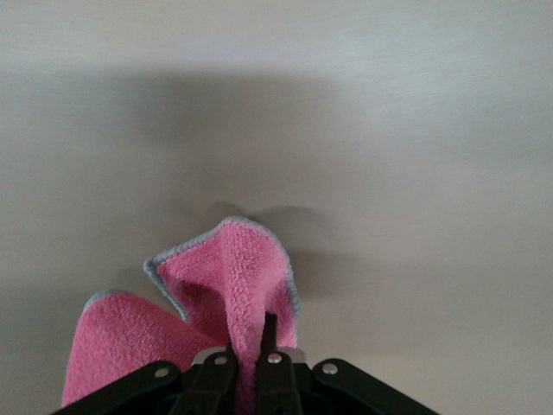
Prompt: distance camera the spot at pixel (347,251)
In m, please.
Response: 0.184m

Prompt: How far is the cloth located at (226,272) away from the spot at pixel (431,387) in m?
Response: 0.163m

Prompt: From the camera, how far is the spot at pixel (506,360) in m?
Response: 0.204m

